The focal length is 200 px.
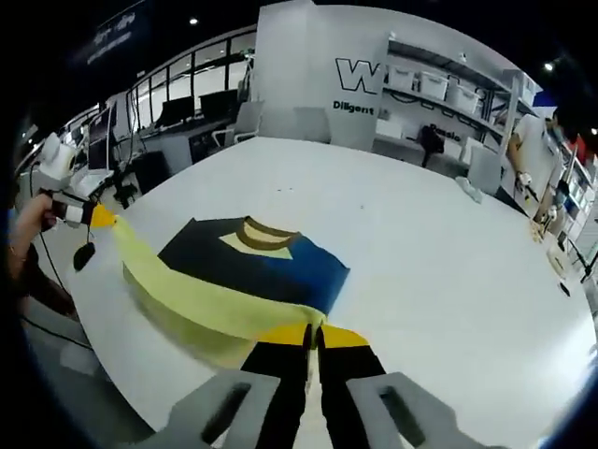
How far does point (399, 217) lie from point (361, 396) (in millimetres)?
485

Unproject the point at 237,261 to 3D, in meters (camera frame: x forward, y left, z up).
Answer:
(0.326, 0.126, -0.047)

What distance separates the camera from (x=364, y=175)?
66.9 centimetres

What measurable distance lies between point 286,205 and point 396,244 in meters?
0.274

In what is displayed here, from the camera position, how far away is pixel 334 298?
28.1cm

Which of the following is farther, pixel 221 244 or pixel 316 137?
pixel 316 137

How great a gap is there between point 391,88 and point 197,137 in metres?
2.085

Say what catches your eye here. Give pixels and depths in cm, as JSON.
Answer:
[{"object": "collar", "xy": [269, 243], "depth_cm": 36.4}, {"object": "shirt", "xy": [252, 257], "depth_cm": 33.5}]

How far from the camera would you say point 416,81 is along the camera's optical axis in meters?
1.327

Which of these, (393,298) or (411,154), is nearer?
(393,298)

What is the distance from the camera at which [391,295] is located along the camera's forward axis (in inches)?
11.57

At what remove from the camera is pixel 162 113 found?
69.24 inches

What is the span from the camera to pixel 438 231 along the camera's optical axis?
0.442 meters

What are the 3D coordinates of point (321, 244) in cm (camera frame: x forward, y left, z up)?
(37.7, -2.3, -2.0)

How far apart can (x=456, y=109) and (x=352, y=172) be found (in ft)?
5.517

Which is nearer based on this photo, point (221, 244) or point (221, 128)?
point (221, 244)

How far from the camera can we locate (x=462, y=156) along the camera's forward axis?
61.10 inches

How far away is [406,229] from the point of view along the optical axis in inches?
17.16
